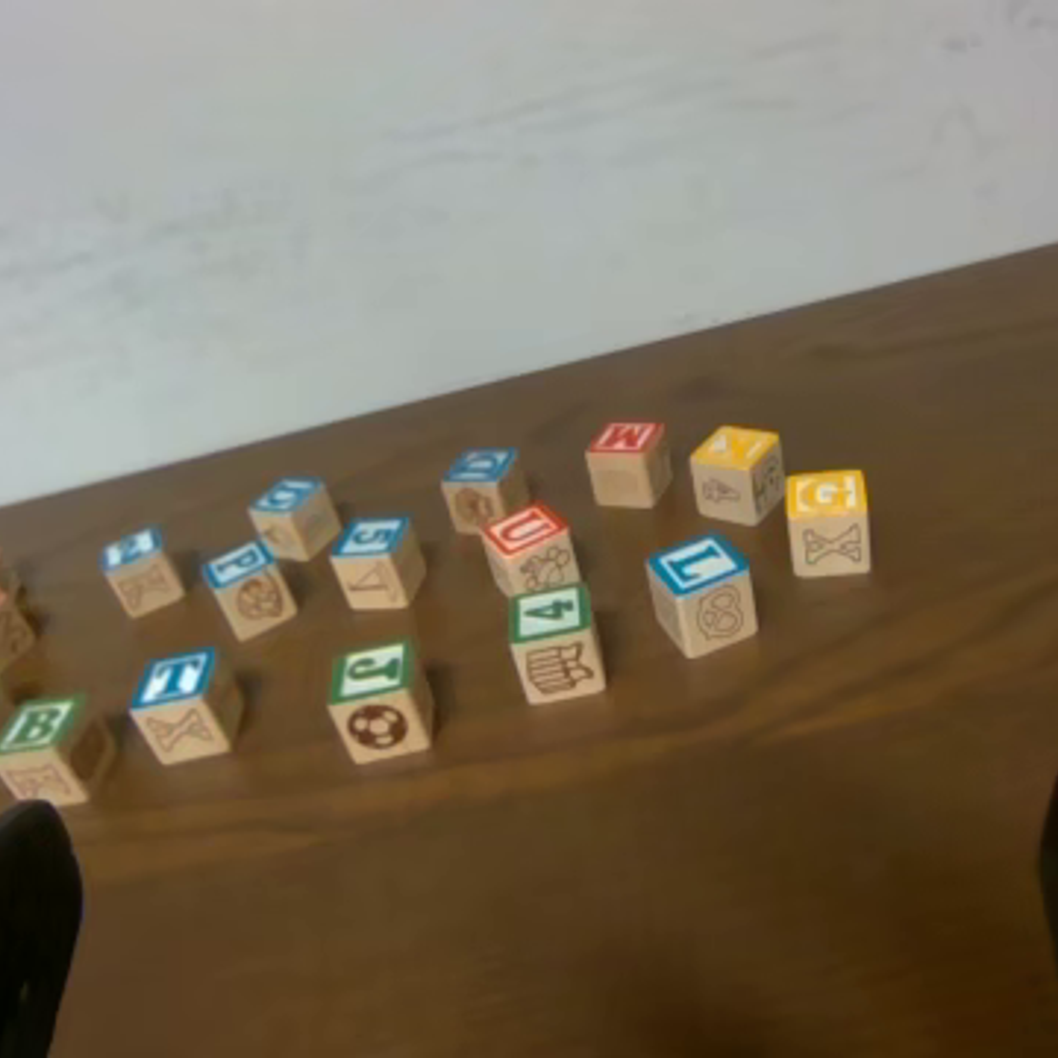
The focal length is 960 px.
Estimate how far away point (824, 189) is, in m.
0.554
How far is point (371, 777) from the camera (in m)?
0.346
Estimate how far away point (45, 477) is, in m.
0.628
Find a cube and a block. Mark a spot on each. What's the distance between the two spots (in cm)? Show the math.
Cube: pixel (553, 618), depth ≈ 34.8 cm
Block: pixel (697, 571), depth ≈ 35.1 cm
Gap across the image ≈ 5.6 cm
Depth gap = 35.1 - 34.8 = 0.3 cm
Total distance = √(gap across the image² + depth gap²) = √(5.6² + 0.3²) = 5.6 cm
